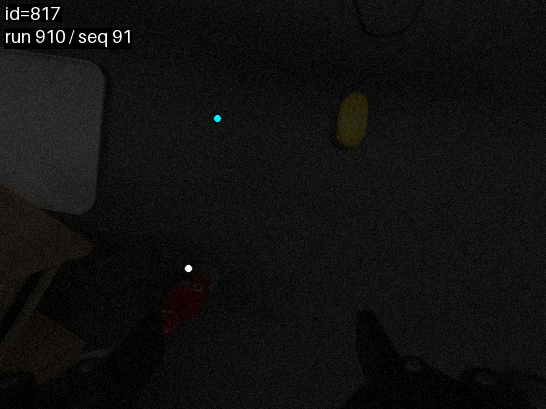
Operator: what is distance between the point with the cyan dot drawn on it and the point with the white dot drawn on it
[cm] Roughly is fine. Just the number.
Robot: 28
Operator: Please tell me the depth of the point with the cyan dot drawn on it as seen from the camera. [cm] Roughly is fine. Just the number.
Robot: 57
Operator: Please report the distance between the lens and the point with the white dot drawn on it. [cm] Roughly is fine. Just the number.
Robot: 60
